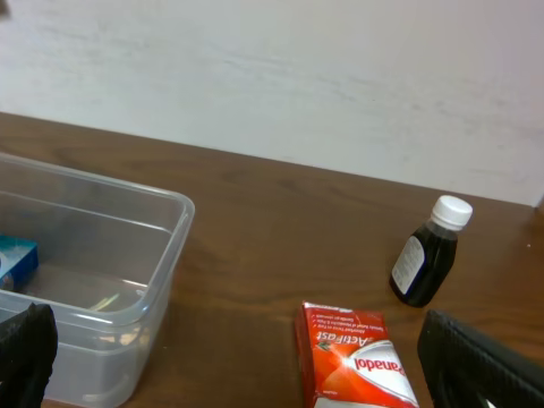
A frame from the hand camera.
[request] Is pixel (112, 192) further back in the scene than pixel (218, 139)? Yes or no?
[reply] No.
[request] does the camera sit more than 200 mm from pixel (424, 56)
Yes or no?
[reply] Yes.
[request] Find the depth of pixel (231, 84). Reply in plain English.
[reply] Roughly 554 mm.
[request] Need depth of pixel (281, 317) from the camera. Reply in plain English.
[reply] About 328 mm.
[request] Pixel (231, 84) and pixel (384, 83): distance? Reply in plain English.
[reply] Roughly 230 mm.
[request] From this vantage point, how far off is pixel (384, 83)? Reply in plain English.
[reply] Depth: 568 mm.
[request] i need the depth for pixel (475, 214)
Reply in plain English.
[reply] The camera is 610 mm from pixel (475, 214).
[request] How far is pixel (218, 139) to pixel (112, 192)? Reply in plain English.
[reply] Roughly 352 mm in a straight line.
